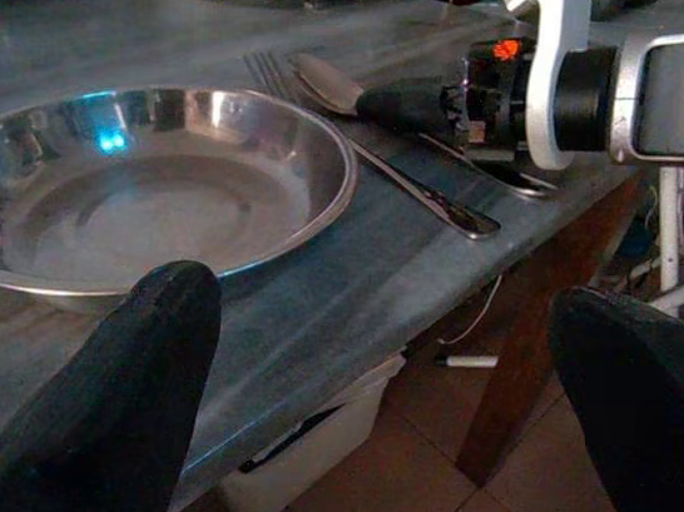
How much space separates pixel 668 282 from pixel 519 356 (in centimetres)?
42.0

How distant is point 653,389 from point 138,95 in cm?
25.0

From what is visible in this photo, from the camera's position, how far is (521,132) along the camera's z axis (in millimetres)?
256

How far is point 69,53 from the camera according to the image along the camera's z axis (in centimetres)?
38.3

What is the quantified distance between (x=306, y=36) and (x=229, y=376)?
1.223 feet

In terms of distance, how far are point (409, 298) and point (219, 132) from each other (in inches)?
5.32

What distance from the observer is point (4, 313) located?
0.569 ft

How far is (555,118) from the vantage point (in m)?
0.242

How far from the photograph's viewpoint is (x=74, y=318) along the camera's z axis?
174 millimetres

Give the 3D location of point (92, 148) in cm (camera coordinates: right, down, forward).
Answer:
(-11.6, -5.0, 23.7)

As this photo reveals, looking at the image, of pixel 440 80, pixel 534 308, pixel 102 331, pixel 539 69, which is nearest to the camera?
pixel 102 331

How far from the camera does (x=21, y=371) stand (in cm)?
15.6

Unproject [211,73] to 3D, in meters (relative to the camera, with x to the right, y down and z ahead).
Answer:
(-0.093, -0.130, 0.364)

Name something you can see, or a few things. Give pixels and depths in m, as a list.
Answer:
- steel plate (133, 204): 0.226 m

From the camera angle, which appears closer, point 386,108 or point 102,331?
point 102,331

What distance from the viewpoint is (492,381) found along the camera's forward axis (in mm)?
752

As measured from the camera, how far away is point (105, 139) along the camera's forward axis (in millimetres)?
242

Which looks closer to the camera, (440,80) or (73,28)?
(440,80)
